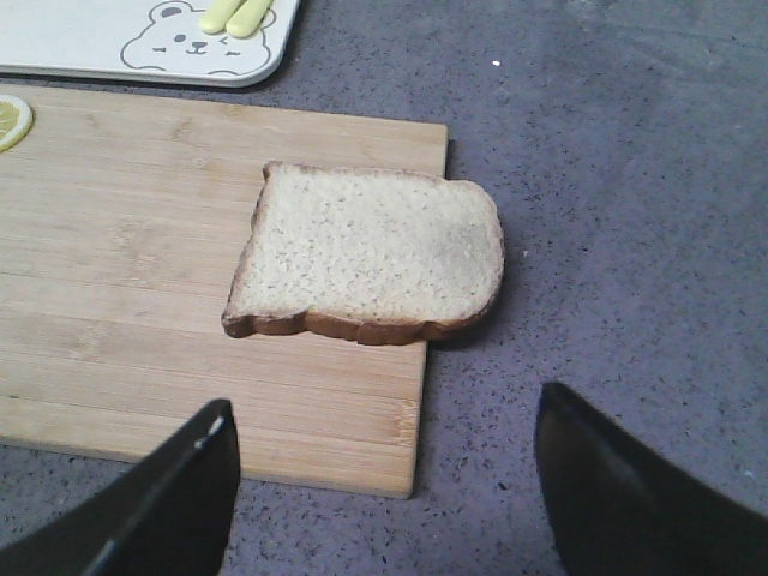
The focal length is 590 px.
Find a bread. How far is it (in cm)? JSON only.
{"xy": [370, 252], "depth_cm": 31.2}
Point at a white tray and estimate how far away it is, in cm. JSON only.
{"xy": [97, 36], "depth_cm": 47.3}
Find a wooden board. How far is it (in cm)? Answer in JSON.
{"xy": [145, 276], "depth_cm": 32.4}
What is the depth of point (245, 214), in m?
0.350
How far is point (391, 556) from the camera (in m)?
0.257
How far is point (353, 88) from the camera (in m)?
0.442
